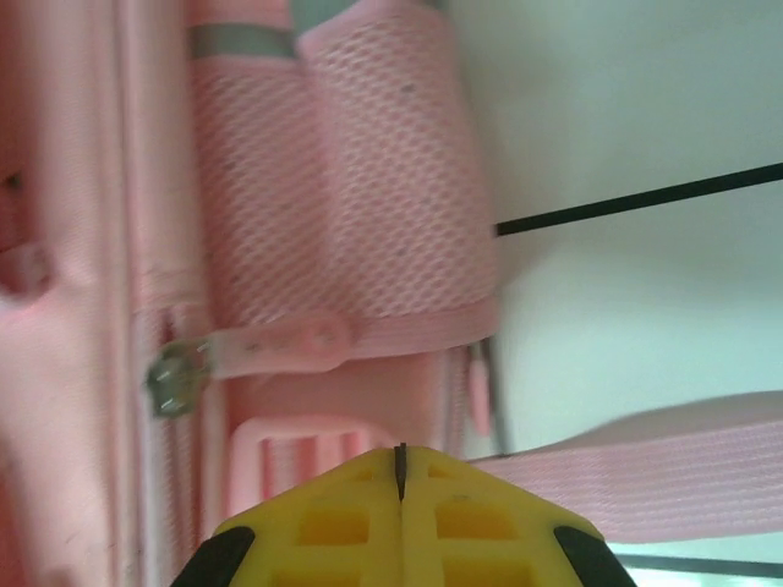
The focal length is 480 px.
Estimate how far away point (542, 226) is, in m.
0.140
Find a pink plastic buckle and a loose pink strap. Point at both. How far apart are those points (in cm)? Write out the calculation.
Pink plastic buckle: at (295, 440), depth ~ 13.1 cm
Loose pink strap: at (661, 471), depth ~ 13.2 cm
Gap in the image plane ~ 10.1 cm
Depth gap = 13.2 - 13.1 = 0.1 cm
Straight-line distance = sqrt(gap in the image plane**2 + depth gap**2) = sqrt(10.1**2 + 0.1**2) = 10.1 cm
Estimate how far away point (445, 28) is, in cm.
13.2
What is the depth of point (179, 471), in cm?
12.1
